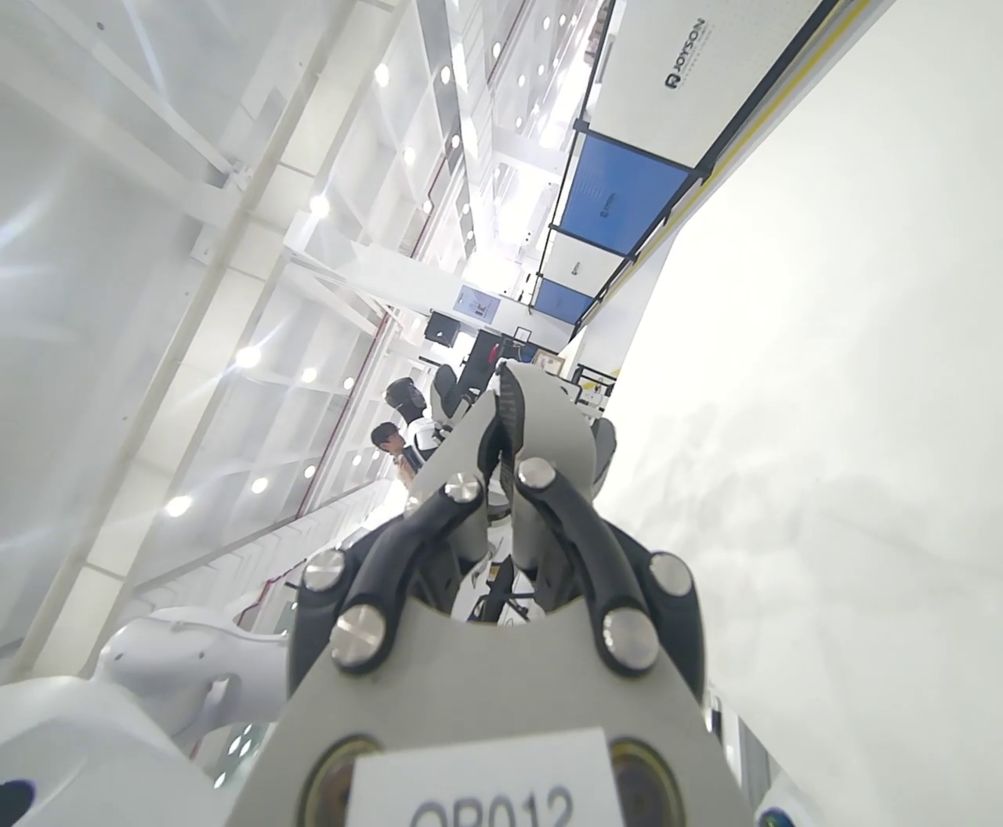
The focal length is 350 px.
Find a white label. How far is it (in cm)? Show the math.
Position in the image: (537, 779)
Opposite edges: (353, 777), (613, 777)
Span in pixels = 613 - 353 = 260 px
Physical span ≈ 3.3 cm
Depth = focal length × physical span / span in pixels = 350 × 3.3 / 260 = 4.4 cm
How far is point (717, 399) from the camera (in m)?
0.33
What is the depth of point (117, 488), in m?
3.02
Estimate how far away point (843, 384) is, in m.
0.21
